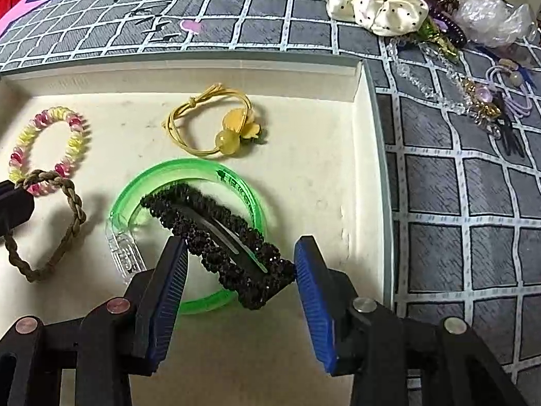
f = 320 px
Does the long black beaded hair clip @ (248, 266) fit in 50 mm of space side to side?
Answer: Yes.
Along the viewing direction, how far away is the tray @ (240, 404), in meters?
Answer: 0.108 m.
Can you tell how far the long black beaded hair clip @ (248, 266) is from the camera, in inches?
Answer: It's 4.8 in away.
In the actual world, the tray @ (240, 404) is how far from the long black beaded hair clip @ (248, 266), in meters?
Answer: Roughly 0.064 m in a straight line.
